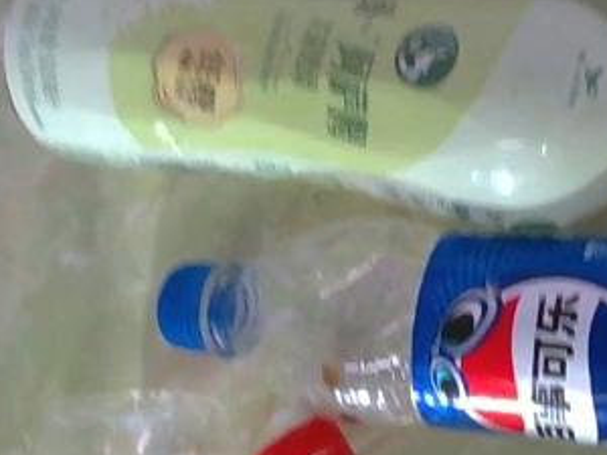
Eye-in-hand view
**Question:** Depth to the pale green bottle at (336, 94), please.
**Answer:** about 212 mm

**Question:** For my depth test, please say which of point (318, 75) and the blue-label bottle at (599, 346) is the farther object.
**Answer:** point (318, 75)

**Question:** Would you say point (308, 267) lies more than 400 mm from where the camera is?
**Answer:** nope

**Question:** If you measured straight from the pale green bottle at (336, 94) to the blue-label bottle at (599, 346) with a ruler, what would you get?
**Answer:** about 94 mm

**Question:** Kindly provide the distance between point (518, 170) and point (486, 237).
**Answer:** about 24 mm

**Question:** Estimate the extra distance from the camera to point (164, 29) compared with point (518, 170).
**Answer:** about 43 mm

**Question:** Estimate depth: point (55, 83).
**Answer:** about 252 mm

